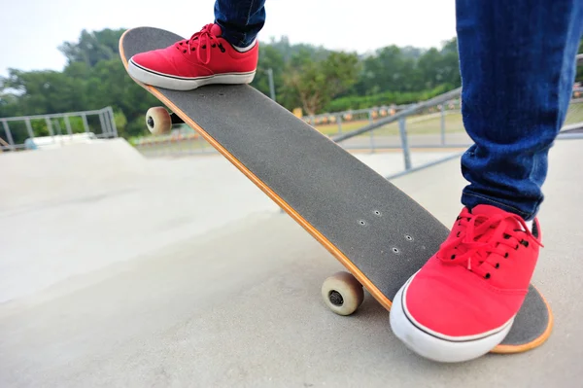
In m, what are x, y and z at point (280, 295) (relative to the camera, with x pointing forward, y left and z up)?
(1.10, 0.04, -0.33)

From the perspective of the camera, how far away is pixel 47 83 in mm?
33094

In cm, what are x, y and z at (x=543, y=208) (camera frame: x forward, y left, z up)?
(161, -119, -7)

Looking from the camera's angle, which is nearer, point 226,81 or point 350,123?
point 226,81

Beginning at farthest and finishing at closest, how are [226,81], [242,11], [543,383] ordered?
[226,81] → [242,11] → [543,383]

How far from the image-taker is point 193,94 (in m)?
1.41

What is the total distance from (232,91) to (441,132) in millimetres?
5721

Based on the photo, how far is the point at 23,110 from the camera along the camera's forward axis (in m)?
31.2

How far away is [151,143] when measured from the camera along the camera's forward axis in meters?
16.6

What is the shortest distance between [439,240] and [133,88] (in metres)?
41.3

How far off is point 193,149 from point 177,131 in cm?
265

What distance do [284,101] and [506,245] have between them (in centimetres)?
4141

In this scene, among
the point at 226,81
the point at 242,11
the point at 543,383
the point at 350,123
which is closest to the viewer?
the point at 543,383

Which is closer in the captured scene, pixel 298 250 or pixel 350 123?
pixel 298 250

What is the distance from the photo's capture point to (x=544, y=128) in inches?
24.8

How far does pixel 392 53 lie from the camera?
3997 cm

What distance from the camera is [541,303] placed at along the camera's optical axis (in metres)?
0.79

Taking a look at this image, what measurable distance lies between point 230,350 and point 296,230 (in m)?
1.19

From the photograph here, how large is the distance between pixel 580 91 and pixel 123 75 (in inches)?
1646

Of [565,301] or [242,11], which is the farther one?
[242,11]

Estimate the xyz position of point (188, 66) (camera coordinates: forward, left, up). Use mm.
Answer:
(1375, 417, 513)

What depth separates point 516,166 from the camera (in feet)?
2.15

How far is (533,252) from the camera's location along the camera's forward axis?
27.7 inches
